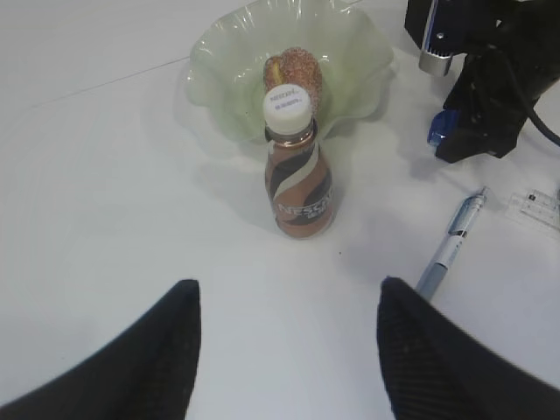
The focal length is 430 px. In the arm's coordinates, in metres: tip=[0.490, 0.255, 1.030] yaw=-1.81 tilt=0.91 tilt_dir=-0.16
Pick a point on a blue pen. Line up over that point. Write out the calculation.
Blue pen: pixel (465, 218)
Where the gripper would land: (316, 403)
Gap right in the image ≈ 0.139 m
Gap up in the image ≈ 0.150 m
Image right, in the arm's axes = (cos(yaw), sin(yaw)) = (cos(-1.81), sin(-1.81)) = (-0.237, -0.972)
Image up, in the arm's axes = (-sin(yaw), cos(yaw)) = (0.972, -0.237)
Move = gap right × image right + gap up × image up = 0.139 × (-0.237, -0.972) + 0.150 × (0.972, -0.237) = (0.113, -0.171) m
Goal = tip + move = (0.490, 0.255) + (0.113, -0.171) = (0.603, 0.084) m
Length of the move = √(0.113² + (-0.171)²) = 0.205 m
Lined up before moving (within 0.02 m)? 0.205 ≥ 0.02, so no
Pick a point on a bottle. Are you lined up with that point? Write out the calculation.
Bottle: pixel (298, 179)
Where the gripper would land: (316, 403)
Gap right in the image ≈ -0.005 m
Gap up in the image ≈ 0.143 m
Image right, in the arm's axes = (cos(yaw), sin(yaw)) = (cos(-1.81), sin(-1.81)) = (-0.237, -0.972)
Image up, in the arm's axes = (-sin(yaw), cos(yaw)) = (0.972, -0.237)
Move = gap right × image right + gap up × image up = -0.005 × (-0.237, -0.972) + 0.143 × (0.972, -0.237) = (0.140, -0.029) m
Goal = tip + move = (0.490, 0.255) + (0.140, -0.029) = (0.630, 0.226) m
Length of the move = √(0.140² + (-0.029)²) = 0.143 m
Lined up (within 0.02 m)? 0.143 ≥ 0.02, so no
